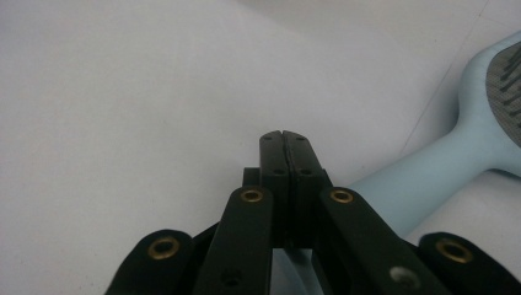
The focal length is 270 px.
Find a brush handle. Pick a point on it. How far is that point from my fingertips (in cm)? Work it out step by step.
Where the fingertips would meet: pixel (281, 163), depth ≈ 11.2 cm
Brush handle: pixel (406, 191), depth ≈ 9.1 cm
Forward = object depth − fingertip depth = 9.1 − 11.2 = -2.1 cm
Right of the fingertips ≈ 4.1 cm
Down from the fingertips ≈ 0.8 cm
Straight-line distance = √(forward² + right² + down²) = √((-2.1)² + 4.1² + 0.8²) = 4.7 cm
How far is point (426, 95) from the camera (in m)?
0.148
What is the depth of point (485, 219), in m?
0.116
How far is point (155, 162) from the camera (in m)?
0.126
